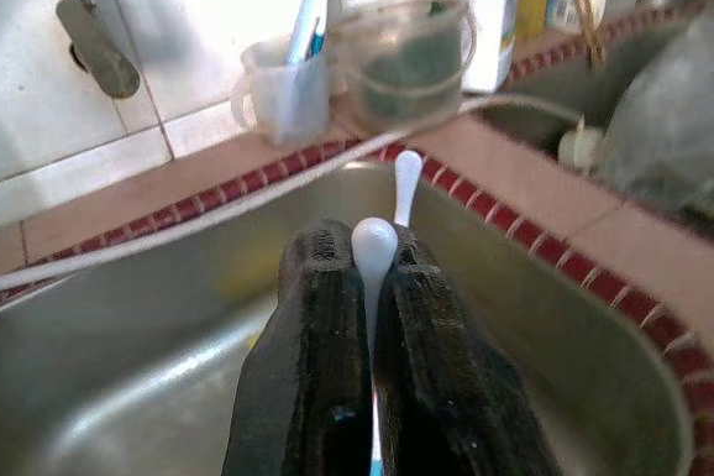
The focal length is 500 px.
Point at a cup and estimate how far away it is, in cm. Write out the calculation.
Location: (287, 98)
Endpoints: (280, 38), (280, 146)
Size in pixels = 146 − 38 = 108 px
Real size ≈ 9.5 cm
Distance from the camera = focal length × real size / size in pixels = 500 × 9.5 / 108 = 44.0 cm
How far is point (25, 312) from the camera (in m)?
0.36
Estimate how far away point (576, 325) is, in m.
0.32
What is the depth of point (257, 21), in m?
0.43
